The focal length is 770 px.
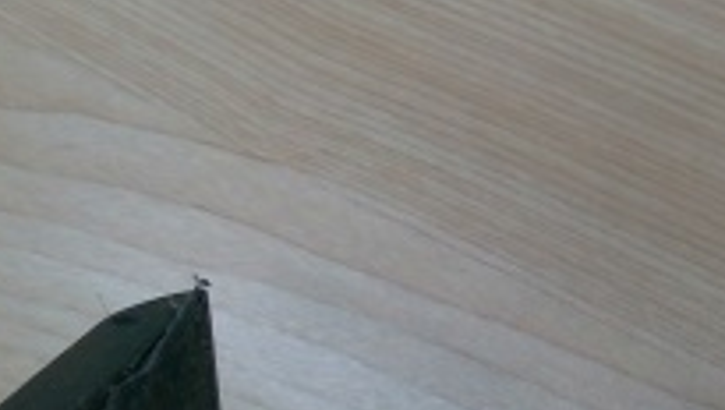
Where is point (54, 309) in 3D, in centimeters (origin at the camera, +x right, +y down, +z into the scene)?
(-5.2, 1.8, 13.9)

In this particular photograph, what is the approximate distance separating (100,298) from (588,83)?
0.099 m

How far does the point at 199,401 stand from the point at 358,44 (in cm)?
9.3

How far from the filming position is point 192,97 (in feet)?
0.527

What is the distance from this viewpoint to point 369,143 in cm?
15.0

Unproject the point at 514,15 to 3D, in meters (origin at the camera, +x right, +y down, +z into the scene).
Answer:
(0.032, -0.039, 0.162)

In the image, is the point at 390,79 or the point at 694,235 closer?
the point at 694,235

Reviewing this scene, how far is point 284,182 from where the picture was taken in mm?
147

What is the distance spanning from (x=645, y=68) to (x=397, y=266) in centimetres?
6.5

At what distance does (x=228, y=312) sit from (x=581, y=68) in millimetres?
83

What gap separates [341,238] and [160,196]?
0.115 ft

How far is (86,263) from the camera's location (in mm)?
143

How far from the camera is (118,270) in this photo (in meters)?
0.141

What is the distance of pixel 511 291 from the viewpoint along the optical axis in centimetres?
13.0

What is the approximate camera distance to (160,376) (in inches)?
3.17

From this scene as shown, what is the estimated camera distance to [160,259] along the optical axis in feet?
0.464

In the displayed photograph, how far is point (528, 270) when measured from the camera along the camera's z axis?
13.1cm

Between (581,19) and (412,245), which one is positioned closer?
(412,245)

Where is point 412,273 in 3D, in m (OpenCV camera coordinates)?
(0.009, 0.012, 0.134)

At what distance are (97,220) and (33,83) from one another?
3.8 centimetres
